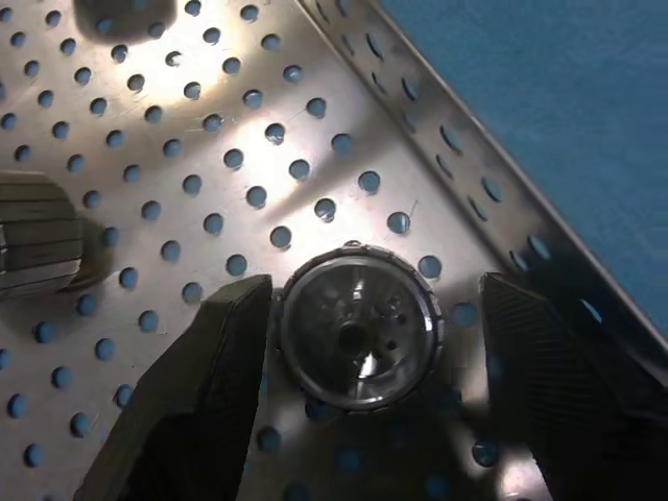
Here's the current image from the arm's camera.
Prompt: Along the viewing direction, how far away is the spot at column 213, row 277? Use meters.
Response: roughly 0.120 m

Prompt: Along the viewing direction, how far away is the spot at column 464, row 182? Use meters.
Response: roughly 0.101 m

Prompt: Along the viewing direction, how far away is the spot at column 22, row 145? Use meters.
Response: roughly 0.141 m

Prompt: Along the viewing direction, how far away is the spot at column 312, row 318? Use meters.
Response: roughly 0.105 m

